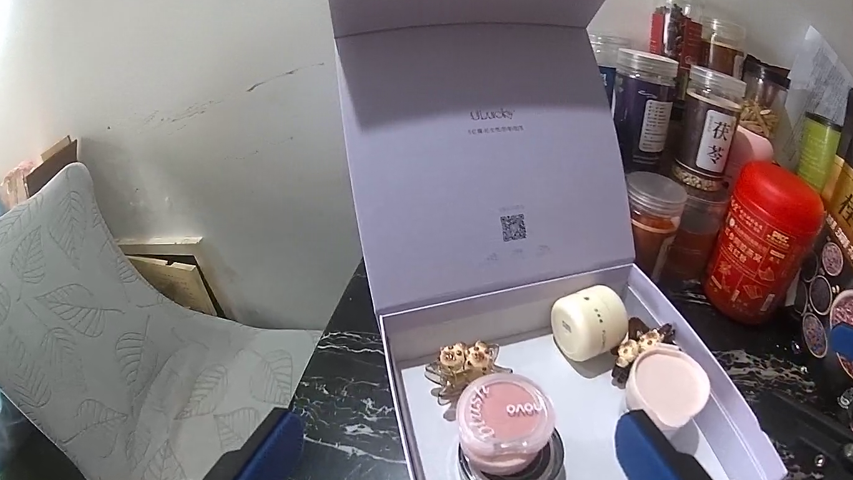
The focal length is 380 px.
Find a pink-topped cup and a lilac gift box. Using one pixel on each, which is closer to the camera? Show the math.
Pink-topped cup: at (505, 416), depth ≈ 20.5 cm
Lilac gift box: at (485, 166), depth ≈ 27.3 cm
Compare the depths: 20.5 < 27.3
Closer: pink-topped cup
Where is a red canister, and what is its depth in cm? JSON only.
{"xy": [772, 222], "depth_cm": 25.3}
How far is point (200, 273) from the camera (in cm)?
68.7
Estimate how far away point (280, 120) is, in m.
0.47
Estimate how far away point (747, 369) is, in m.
0.29
